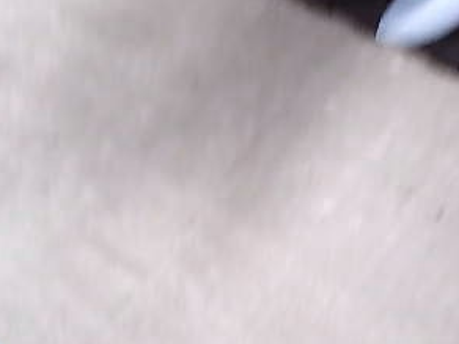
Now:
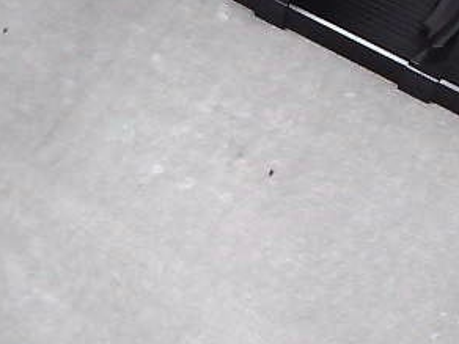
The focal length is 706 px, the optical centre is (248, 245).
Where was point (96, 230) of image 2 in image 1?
[269, 261]
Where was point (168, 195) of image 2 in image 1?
[338, 232]
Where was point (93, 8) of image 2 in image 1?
[275, 61]
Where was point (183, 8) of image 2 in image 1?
[358, 60]
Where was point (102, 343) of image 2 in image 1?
out of view
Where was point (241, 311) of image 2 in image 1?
out of view
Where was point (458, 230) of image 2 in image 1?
out of view
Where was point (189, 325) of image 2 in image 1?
out of view
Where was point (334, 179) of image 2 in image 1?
out of view
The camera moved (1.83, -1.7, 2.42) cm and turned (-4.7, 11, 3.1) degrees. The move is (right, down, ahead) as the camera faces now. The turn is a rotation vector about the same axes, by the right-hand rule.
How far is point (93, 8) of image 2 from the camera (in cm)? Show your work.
Same point in image 1: (275, 61)
Lens distortion: small
Corrected for the turn = (275, 61) rotated by (4.7, -11, -3.1) degrees = (125, -3)
Parallax in x = 125 - 93 = 32 px
Pixels from centre = 125 - 248 = -123 px
Depth = (focal length × move right - pixels from centre × move ahead) / parallax = (706 × 1.83 - (-123) × 2.42) / 32 = (1291.98 - (-297.66)) / 32 = 1589.64 / 32 = 49.7 cm
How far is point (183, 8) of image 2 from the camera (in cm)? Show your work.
Same point in image 1: (358, 60)
Lens distortion: small
Corrected for the turn = (358, 60) rotated by (4.7, -11, -3.1) degrees = (211, -3)
Parallax in x = 211 - 183 = 28 px
Pixels from centre = 211 - 248 = -37 px
Depth = (focal length × move right - pixels from centre × move ahead) / parallax = (706 × 1.83 - (-37) × 2.42) / 28 = (1291.98 - (-89.54)) / 28 = 1381.52 / 28 = 49.3 cm
